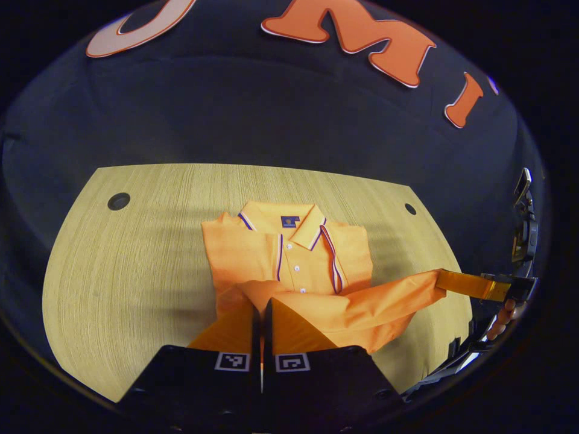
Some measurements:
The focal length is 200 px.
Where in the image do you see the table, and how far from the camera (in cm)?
(128, 271), 22.2 centimetres
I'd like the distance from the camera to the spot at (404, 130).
The depth of the spot at (404, 130) is 42.3 centimetres.
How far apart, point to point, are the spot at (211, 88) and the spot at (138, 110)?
In the real scene, the spot at (211, 88) and the spot at (138, 110) are separated by 17.2 centimetres, point to point.
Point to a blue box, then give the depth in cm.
I can't find the blue box in this picture.
